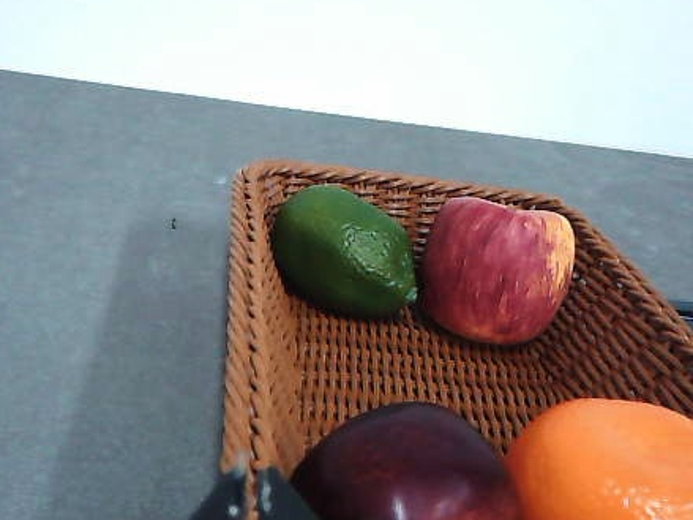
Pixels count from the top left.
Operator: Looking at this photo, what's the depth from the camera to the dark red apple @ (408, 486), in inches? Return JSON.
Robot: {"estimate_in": 8}
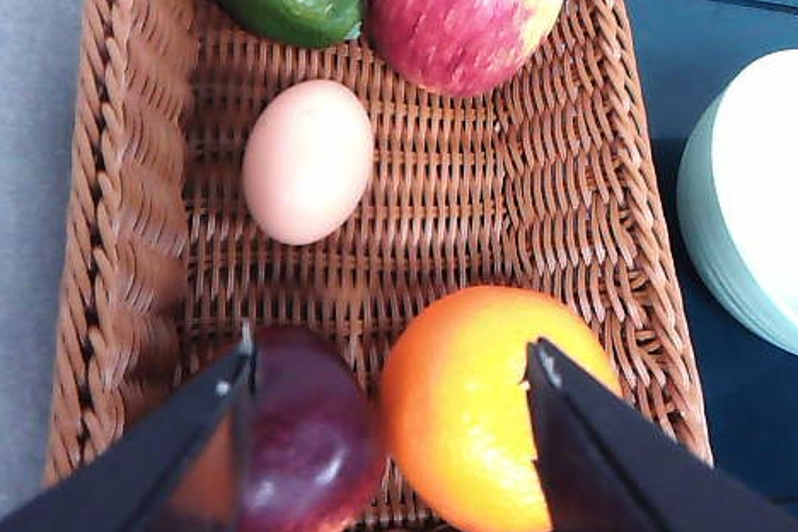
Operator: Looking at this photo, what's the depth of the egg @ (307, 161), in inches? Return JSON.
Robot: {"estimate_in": 10}
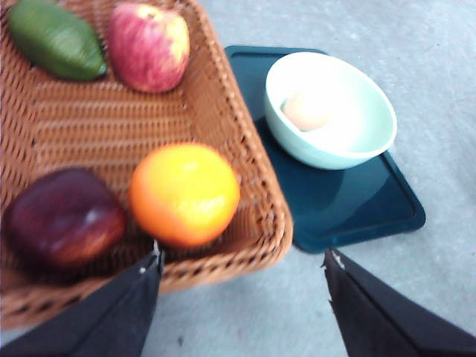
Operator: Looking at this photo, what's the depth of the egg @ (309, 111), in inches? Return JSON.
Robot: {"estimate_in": 14}
